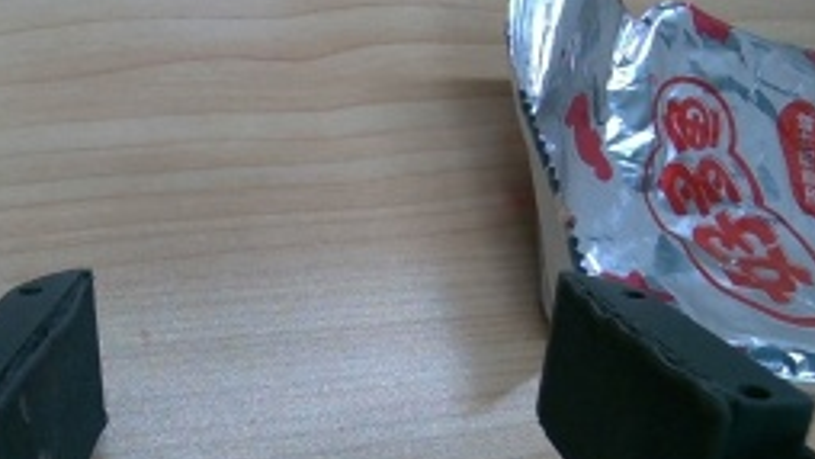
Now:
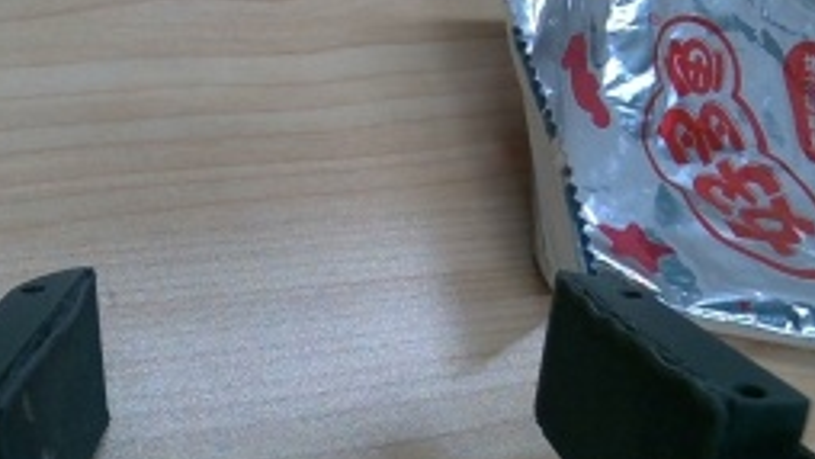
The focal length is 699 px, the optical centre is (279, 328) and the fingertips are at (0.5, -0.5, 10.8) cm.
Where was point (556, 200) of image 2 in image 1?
[560, 248]
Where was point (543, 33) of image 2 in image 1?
[547, 94]
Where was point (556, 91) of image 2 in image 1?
[560, 147]
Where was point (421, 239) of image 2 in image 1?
[434, 284]
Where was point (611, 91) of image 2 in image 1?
[613, 146]
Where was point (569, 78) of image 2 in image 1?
[572, 135]
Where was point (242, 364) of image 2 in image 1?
[265, 400]
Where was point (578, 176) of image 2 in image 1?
[582, 226]
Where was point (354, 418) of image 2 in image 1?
[370, 453]
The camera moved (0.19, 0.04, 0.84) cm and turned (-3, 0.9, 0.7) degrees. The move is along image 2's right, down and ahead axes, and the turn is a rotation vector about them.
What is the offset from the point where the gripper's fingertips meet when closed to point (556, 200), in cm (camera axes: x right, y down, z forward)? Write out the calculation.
Same point in image 1: (560, 248)
Lens distortion: small
With the camera's turn undone = (560, 248) rotated by (3, -0.9, -0.7) degrees = (548, 208)
Shift in x = 548 - 556 = -8 px, too small to triangulate
Estimated depth ≈ 12.2 cm
Right of the camera = (x - centre x) · depth / focal length = (556 - 279) · 12.2 / 699 = 4.8 cm
Down from the camera = (y - centre y) · depth / focal length = (200 - 328) · 12.2 / 699 = -2.2 cm
Offset = (right, down, depth) - fingertips = (4.8, -2.2, 12.2) - (0.5, -0.5, 10.8) = (4.3, -1.7, 1.4) cm
Between the fingers? no
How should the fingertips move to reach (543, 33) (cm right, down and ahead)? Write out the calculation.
Same point in image 1: (547, 94)
Lens distortion: small
With the camera's turn undone = (547, 94) rotated by (3, -0.9, -0.7) degrees = (536, 51)
Shift in y = 51 - 33 = 18 px
Pixels from centre = 51 - 328 = -277 px
Depth = (focal length · move down - pixels from centre · move ahead) / shift = (699 · 0.04 - (-277) · 0.84) / 18 = (27.96 - (-232.68)) / 18 = 260.64 / 18 = 14.5 cm
Right of the camera = (x - centre x) · depth / focal length = (543 - 279) · 14.5 / 699 = 5.5 cm
Down from the camera = (y - centre y) · depth / focal length = (33 - 328) · 14.5 / 699 = -6.1 cm
Offset = (right, down, depth) - fingertips = (5.5, -6.1, 14.5) - (0.5, -0.5, 10.8) = (5.0, -5.6, 3.7) cm
Between the fingers? no
